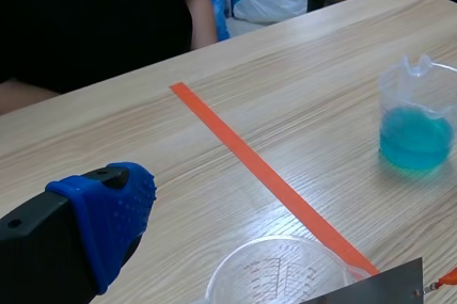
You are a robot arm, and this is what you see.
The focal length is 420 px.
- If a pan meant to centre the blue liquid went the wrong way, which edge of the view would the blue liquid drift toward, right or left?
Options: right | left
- right
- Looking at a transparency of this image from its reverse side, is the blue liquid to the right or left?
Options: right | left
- left
